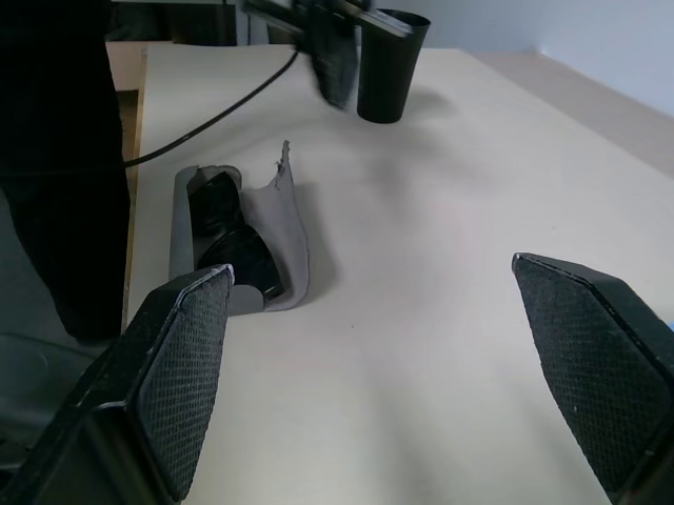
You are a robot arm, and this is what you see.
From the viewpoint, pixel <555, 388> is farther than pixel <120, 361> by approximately 2cm.
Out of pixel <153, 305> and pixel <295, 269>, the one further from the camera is pixel <295, 269>.
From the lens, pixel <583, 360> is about 7cm away.
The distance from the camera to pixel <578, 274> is 8cm.
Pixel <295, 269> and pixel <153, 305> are 24cm apart.
